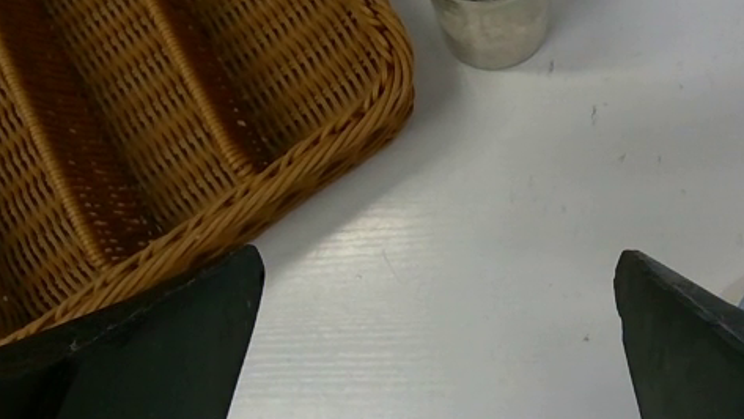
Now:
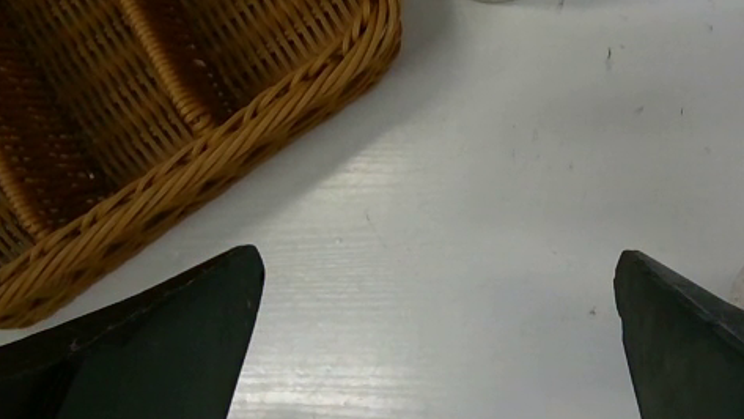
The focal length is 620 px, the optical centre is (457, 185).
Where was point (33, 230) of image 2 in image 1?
[98, 264]
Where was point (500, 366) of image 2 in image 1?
[504, 390]
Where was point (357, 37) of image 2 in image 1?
[377, 97]
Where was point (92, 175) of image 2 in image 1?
[144, 221]
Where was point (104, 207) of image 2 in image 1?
[159, 243]
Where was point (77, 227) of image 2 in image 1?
[136, 261]
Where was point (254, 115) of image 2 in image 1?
[289, 163]
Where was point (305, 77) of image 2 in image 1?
[332, 132]
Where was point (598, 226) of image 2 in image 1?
[589, 260]
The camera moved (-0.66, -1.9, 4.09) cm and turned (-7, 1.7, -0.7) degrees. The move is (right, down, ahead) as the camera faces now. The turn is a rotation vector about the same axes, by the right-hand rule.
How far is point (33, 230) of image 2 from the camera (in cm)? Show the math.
Same point in image 1: (98, 264)
Lens distortion: small
Corrected for the turn = (98, 264) rotated by (7, -1.7, 0.7) degrees = (75, 184)
Shift in y = 184 − 230 = -46 px
Pixels from centre = 184 − 185 = -1 px
Depth = (focal length × move down − pixels from centre × move ahead) ÷ shift = (620 × (-1.9) − (-1) × 4.09) ÷ (-46) = (-1178 − (-4.09)) ÷ (-46) = -1173.91 ÷ (-46) = 25.5 cm
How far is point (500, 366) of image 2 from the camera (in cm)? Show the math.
Same point in image 1: (504, 390)
Lens distortion: small
Corrected for the turn = (504, 390) rotated by (7, -1.7, 0.7) degrees = (482, 309)
Shift in y = 309 − 366 = -57 px
Pixels from centre = 309 − 185 = 124 px
Depth = (focal length × move down − pixels from centre × move ahead) ÷ shift = (620 × (-1.9) − 124 × 4.09) ÷ (-57) = (-1178 − 507.16) ÷ (-57) = -1685.16 ÷ (-57) = 29.6 cm
